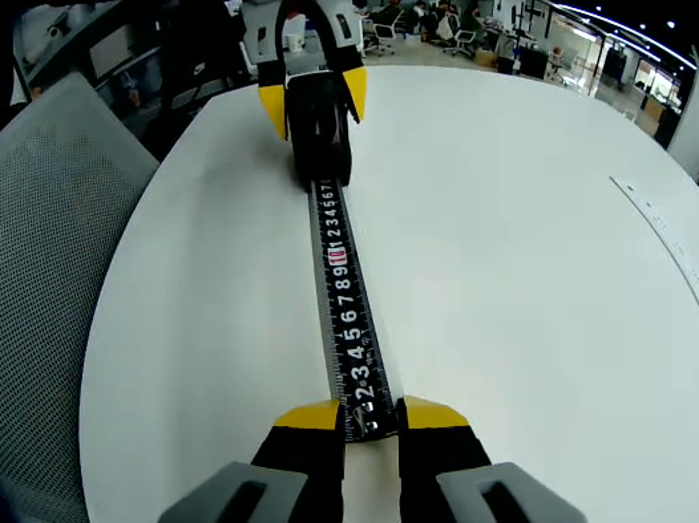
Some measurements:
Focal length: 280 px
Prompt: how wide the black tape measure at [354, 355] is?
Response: 1.0 inches.

